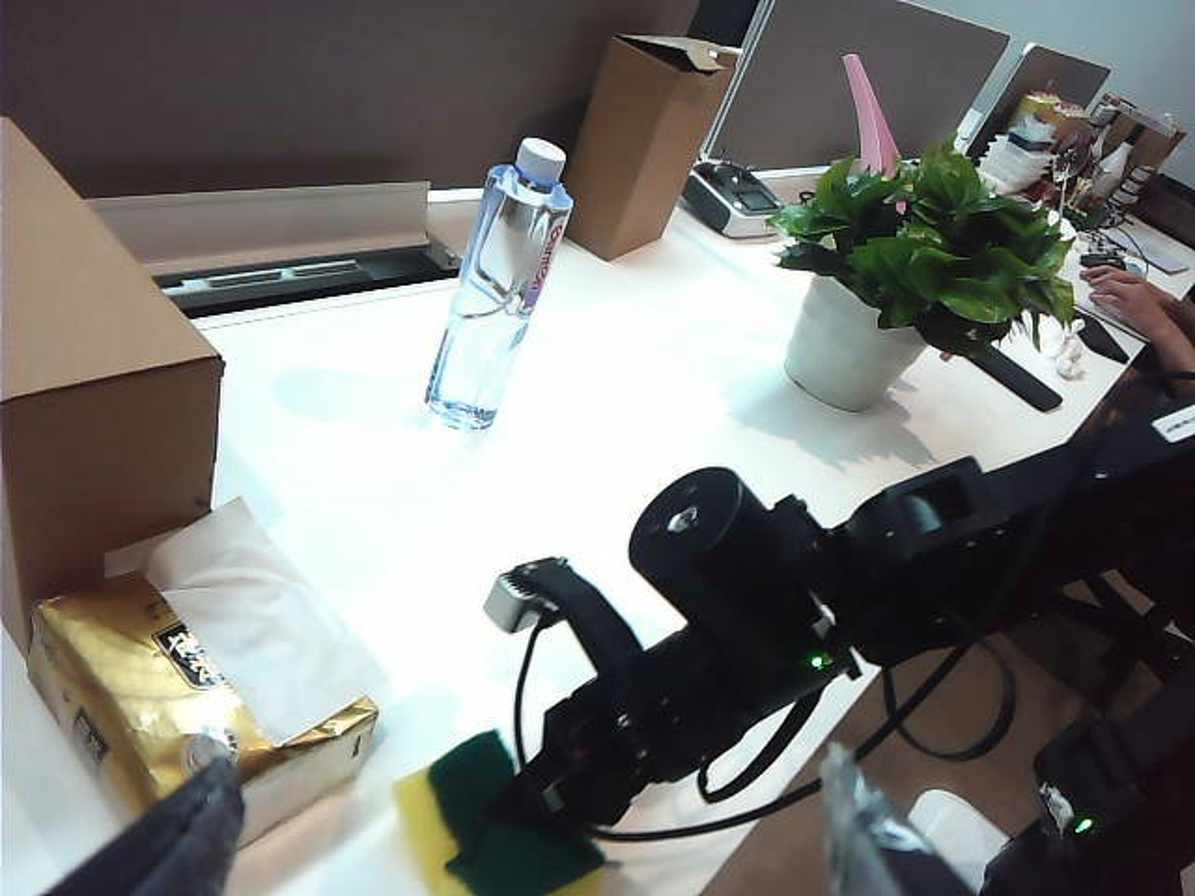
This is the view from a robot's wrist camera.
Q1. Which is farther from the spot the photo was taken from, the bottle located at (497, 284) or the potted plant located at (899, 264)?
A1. The potted plant.

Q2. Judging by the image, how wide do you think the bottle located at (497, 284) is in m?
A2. 0.060 meters.

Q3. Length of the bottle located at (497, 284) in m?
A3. 0.234 meters.

